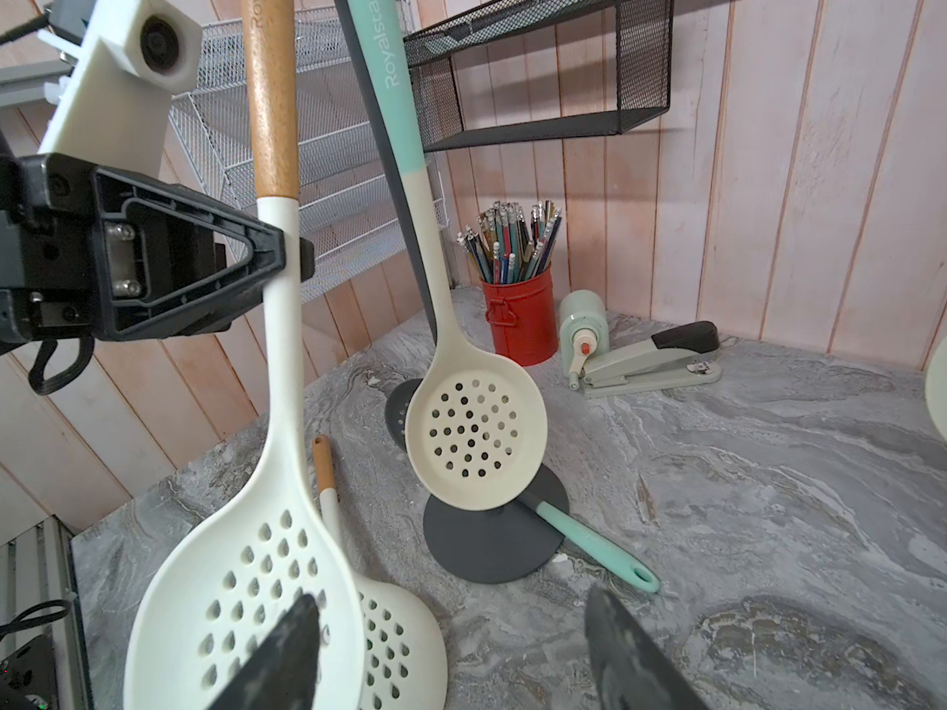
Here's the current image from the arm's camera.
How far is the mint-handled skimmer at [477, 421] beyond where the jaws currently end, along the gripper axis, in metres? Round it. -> 0.21 m
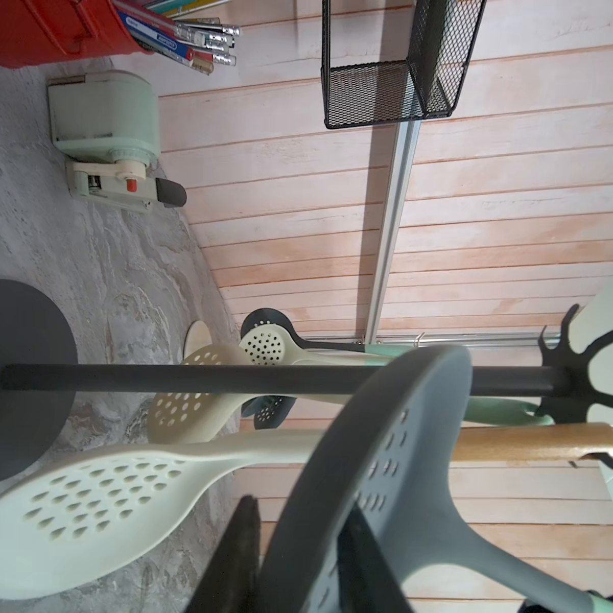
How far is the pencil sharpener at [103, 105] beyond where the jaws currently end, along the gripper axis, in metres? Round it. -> 0.28 m
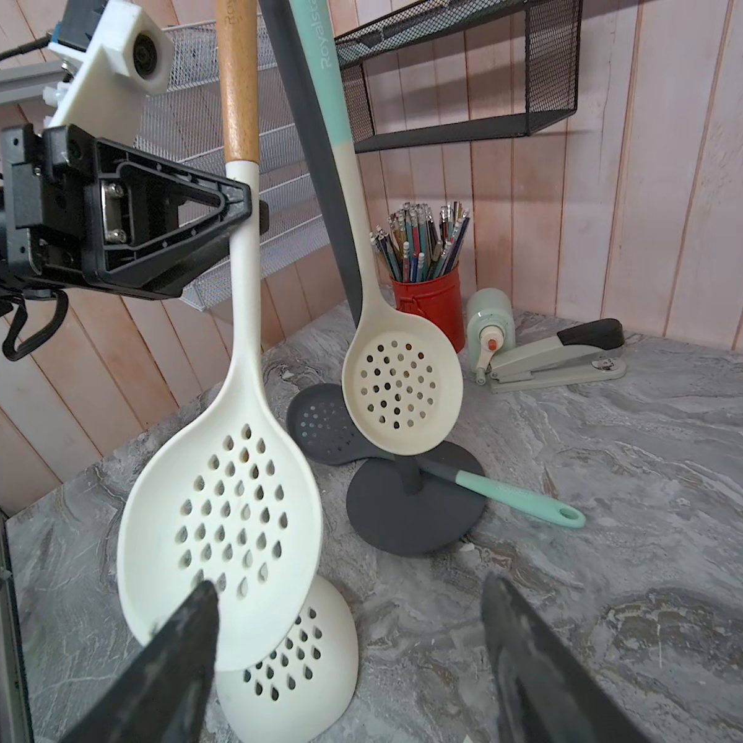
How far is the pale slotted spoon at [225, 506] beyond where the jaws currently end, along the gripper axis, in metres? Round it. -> 0.08 m
